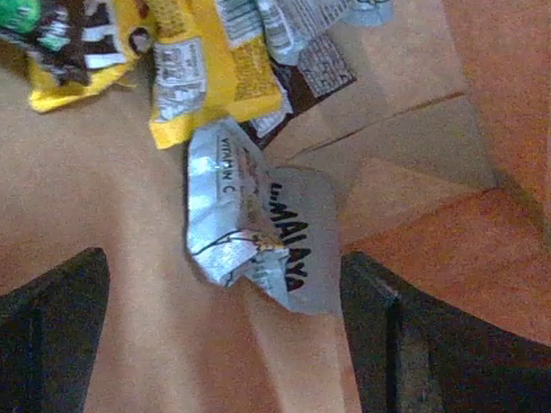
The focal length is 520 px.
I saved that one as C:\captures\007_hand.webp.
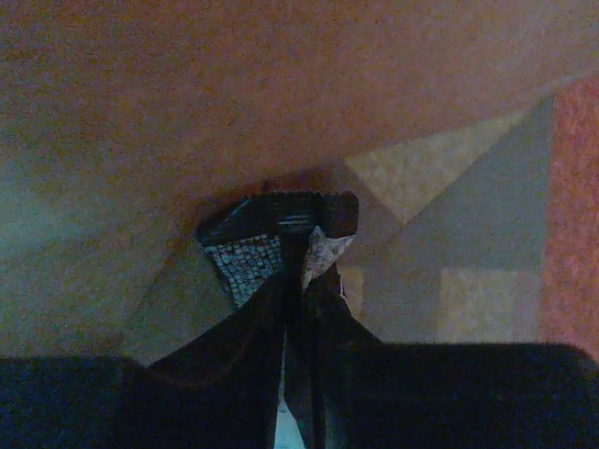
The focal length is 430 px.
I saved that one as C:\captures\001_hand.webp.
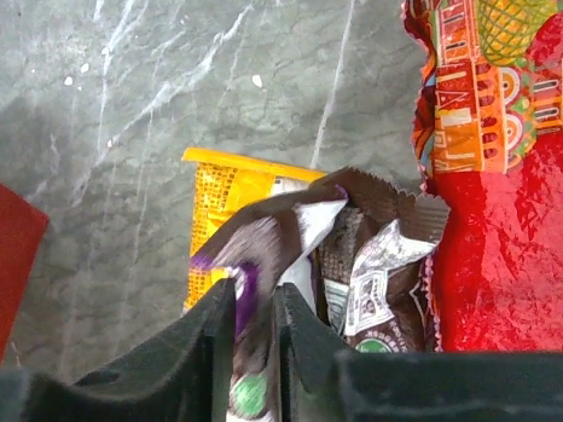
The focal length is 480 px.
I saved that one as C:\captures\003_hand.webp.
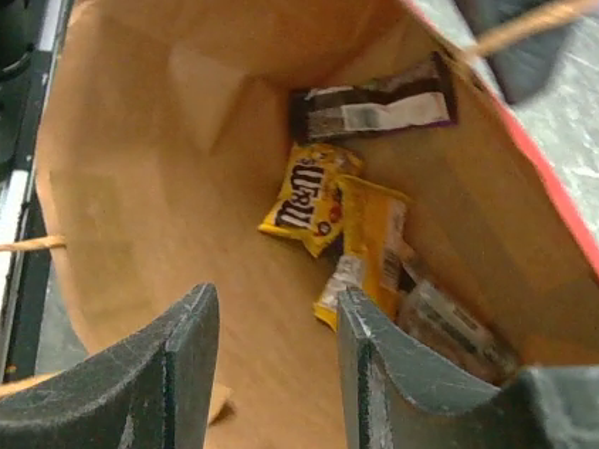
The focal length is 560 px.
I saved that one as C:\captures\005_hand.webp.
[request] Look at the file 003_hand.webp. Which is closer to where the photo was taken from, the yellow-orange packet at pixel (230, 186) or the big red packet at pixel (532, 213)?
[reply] big red packet
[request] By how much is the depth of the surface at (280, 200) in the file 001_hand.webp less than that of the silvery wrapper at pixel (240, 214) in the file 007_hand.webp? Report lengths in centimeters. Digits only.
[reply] 9.3
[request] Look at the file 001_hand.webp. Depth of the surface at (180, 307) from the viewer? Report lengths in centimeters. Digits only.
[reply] 13.8
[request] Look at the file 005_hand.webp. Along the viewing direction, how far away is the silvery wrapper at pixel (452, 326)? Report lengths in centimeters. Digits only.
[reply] 39.6
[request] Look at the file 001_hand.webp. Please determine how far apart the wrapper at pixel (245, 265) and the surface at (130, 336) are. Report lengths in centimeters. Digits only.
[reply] 3.9
